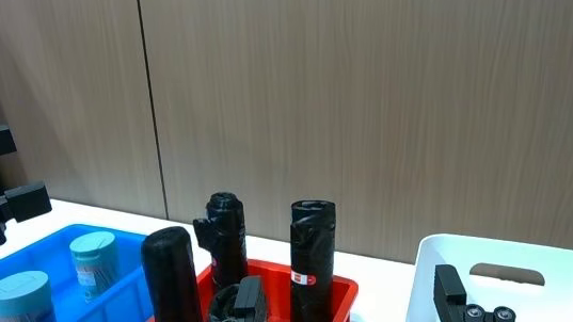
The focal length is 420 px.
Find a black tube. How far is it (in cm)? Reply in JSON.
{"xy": [314, 218], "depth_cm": 41.2}
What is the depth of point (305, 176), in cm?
63.3
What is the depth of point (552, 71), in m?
0.49
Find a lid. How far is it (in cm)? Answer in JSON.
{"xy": [25, 290], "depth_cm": 41.5}
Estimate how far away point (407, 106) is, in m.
0.56
